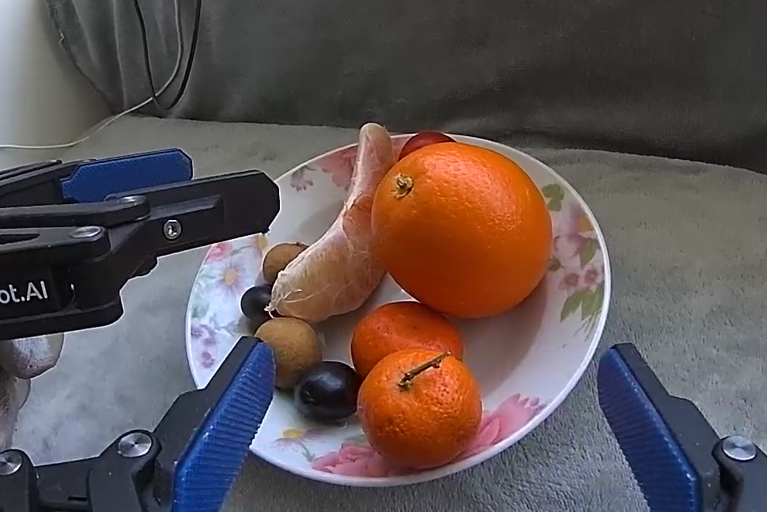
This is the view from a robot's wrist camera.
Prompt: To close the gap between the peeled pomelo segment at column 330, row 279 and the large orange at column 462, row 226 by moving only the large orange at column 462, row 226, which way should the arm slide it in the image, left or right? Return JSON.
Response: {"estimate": "left"}

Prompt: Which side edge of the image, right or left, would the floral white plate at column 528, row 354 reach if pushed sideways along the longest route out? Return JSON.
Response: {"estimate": "left"}

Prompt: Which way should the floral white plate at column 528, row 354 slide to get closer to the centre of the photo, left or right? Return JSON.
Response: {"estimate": "left"}

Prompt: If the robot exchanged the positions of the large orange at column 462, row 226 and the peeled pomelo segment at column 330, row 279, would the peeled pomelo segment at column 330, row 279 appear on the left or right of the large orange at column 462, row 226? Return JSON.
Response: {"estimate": "right"}

